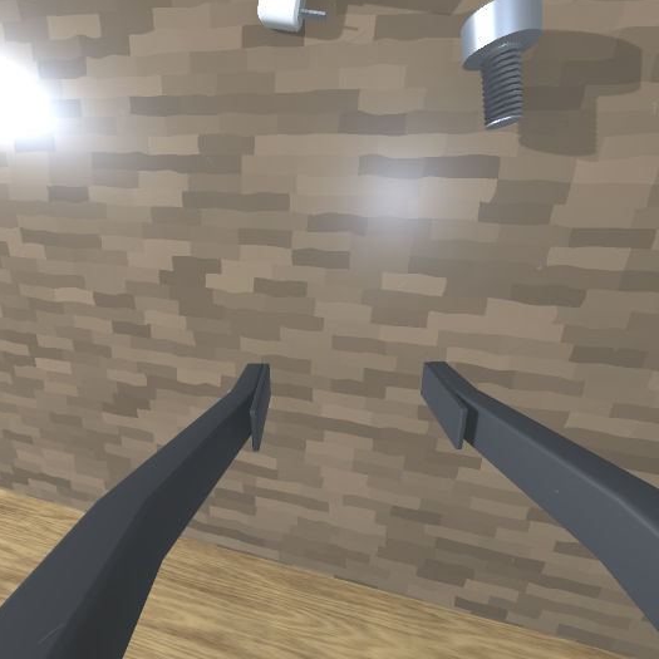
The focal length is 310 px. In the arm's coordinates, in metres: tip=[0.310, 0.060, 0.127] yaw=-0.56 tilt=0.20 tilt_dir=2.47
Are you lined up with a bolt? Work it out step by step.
Bolt: pixel (500, 50)
Going straight down, the gripper lands at: (359, 305)
Error right in the picture ≈ 0.071 m
Error up in the picture ≈ 0.153 m
Picture right, in the arm's axes = (cos(yaw), sin(yaw)) = (cos(-0.56), sin(-0.56)) = (0.847, -0.531)
Picture up, in the arm's axes = (-sin(yaw), cos(yaw)) = (0.531, 0.847)
Move = error right × picture right + error up × picture up = 0.071 × (0.847, -0.531) + 0.153 × (0.531, 0.847) = (0.141, 0.092) m
Target = tip + move = (0.310, 0.060) + (0.141, 0.092) = (0.451, 0.152) m
Length of the move = √(0.141² + 0.092²) = 0.168 m
Lined up (within 0.02 m)? 0.168 ≥ 0.02, so no
